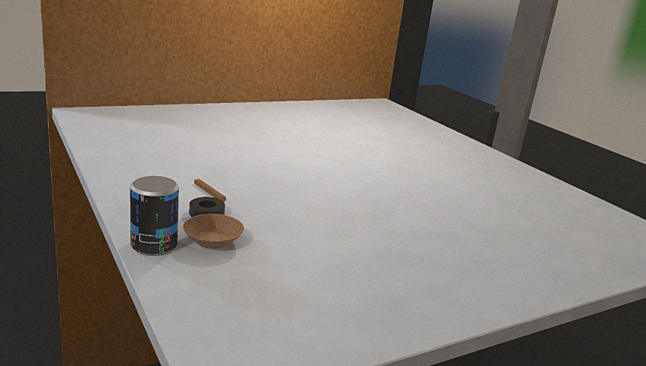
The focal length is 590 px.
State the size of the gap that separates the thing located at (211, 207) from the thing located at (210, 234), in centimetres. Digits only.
2.4
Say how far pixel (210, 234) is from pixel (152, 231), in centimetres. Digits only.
12.3
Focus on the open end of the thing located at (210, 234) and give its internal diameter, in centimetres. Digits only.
9.7
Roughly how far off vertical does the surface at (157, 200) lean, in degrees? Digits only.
0
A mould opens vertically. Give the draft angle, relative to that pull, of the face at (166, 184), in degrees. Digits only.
90
